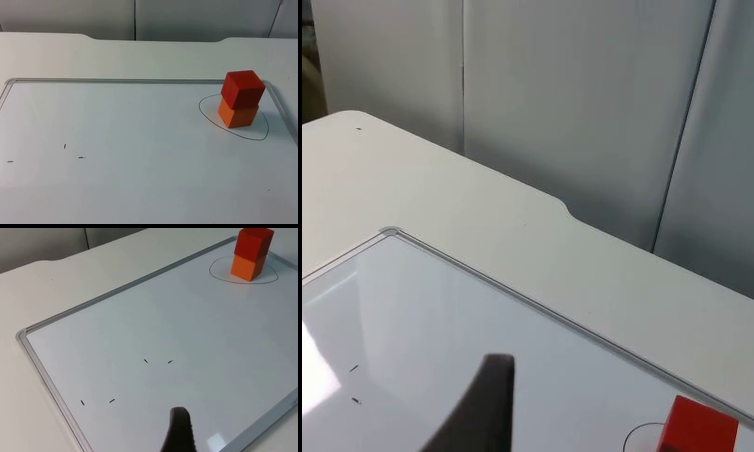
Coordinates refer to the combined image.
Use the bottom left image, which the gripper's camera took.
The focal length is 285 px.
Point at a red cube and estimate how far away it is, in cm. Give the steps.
Pixel: (251, 242)
Opposite edges: (238, 237), (268, 247)
Apparent size = sqrt((268 - 238)**2 + (247 - 237)**2) = 32 px
Real size ~ 6.5 cm
Depth = focal length * real size / apparent size = 285 * 6.5 / 32 = 57.9 cm
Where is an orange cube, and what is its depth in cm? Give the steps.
Pixel: (246, 266)
Opposite edges: (231, 268), (262, 268)
Apparent size = 262 - 231 = 31 px
Real size ~ 6.4 cm
Depth = focal length * real size / apparent size = 285 * 6.4 / 31 = 58.8 cm
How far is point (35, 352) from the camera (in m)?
0.510
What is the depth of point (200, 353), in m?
0.496
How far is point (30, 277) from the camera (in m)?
0.671
